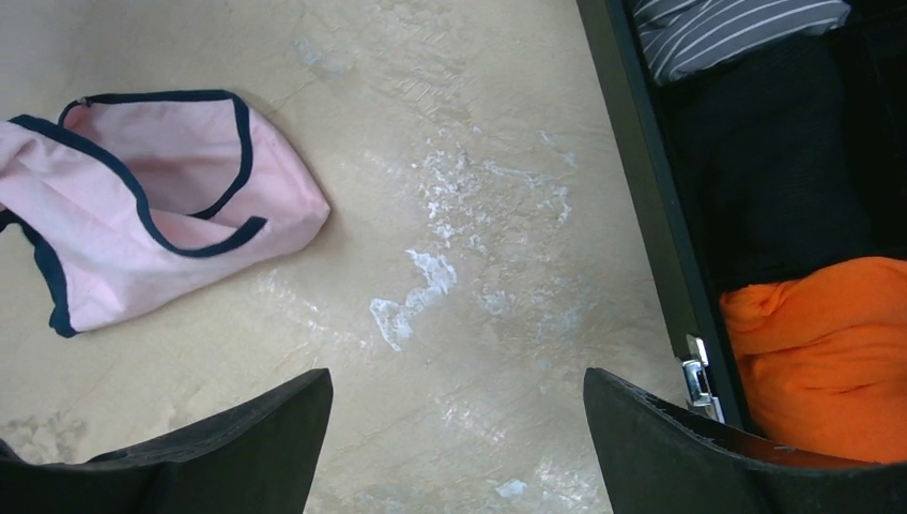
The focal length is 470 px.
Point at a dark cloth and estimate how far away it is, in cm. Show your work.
Pixel: (754, 112)
Edge pixels: (745, 58), (789, 279)
Size in pixels = √((789 − 745)² + (279 − 58)²) = 225 px
Actual size ≈ 8.5 cm
Depth = focal length × actual size ÷ size in pixels = 470 × 8.5 ÷ 225 = 17.8 cm
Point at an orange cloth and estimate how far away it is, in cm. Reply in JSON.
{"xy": [817, 327], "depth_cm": 16.7}
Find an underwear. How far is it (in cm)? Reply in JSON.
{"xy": [158, 190], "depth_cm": 31.0}
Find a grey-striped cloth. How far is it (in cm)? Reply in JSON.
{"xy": [697, 32], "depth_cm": 18.0}
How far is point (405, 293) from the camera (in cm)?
26.8
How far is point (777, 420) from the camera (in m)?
0.182
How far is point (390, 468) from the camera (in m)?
0.269
